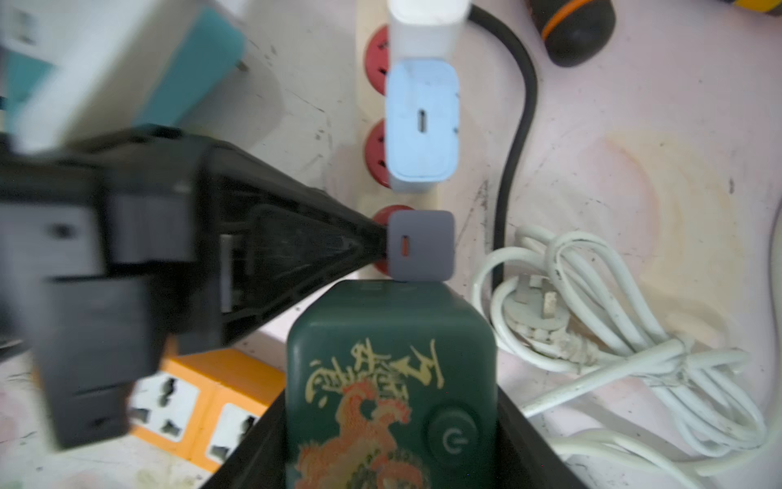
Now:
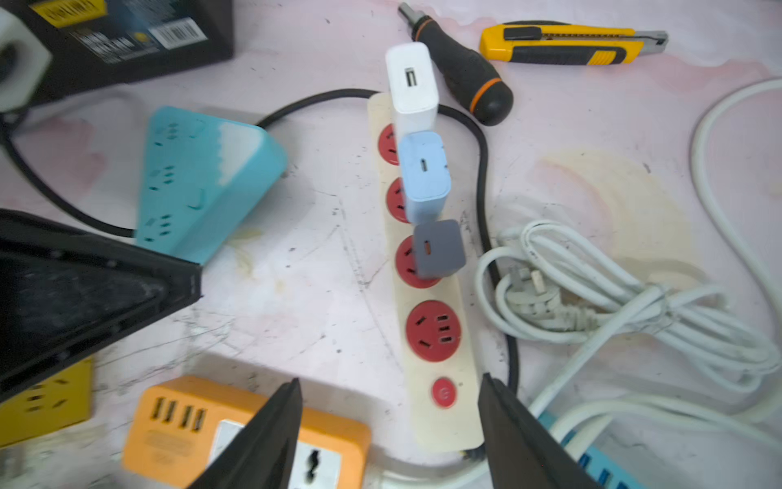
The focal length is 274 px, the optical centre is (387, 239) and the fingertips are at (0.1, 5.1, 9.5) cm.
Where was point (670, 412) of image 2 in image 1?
[626, 450]
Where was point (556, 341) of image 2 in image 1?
[542, 367]
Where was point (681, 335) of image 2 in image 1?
[680, 397]
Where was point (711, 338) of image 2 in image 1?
[710, 409]
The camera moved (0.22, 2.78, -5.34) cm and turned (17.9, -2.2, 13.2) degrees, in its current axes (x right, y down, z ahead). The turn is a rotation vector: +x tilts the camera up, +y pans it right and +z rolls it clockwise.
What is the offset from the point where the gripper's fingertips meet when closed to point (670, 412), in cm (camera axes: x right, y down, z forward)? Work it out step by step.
In image 1: (626, 450)
Lens distortion: small
Without the rotation = (626, 450) rotated by (-17.9, 2.2, -13.2) degrees = (807, 552)
Disparity in y = 552 - 412 = 140 px
Pixels from centre = 552 - 239 = 313 px
Depth = (focal length * move down - pixels from centre * move ahead) / disparity = (274 * 2.78 - 313 * (-5.34)) / 140 = (761.72 - (-1671.42)) / 140 = 2433.14 / 140 = 17.4 cm
Right of the camera ≈ 18.1 cm
Down from the camera ≈ 10.3 cm
Offset = (right, down, depth) - fingertips = (18.1, 10.3, 17.4) - (0.1, 5.1, 9.5) = (18.0, 5.2, 7.9) cm
If I closed now, would that point be between the fingertips? no
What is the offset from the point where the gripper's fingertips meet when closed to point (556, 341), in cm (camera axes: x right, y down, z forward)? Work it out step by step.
In image 1: (542, 367)
Lens distortion: small
Without the rotation = (542, 367) rotated by (-17.9, 2.2, -13.2) degrees = (634, 444)
Disparity in y = 444 - 341 = 103 px
Pixels from centre = 444 - 239 = 205 px
Depth = (focal length * move down - pixels from centre * move ahead) / disparity = (274 * 2.78 - 205 * (-5.34)) / 103 = (761.72 - (-1094.7)) / 103 = 1856.42 / 103 = 18.0 cm
Right of the camera ≈ 11.2 cm
Down from the camera ≈ 6.3 cm
Offset = (right, down, depth) - fingertips = (11.2, 6.3, 18.0) - (0.1, 5.1, 9.5) = (11.1, 1.2, 8.5) cm
If I closed now, would that point be between the fingertips? no
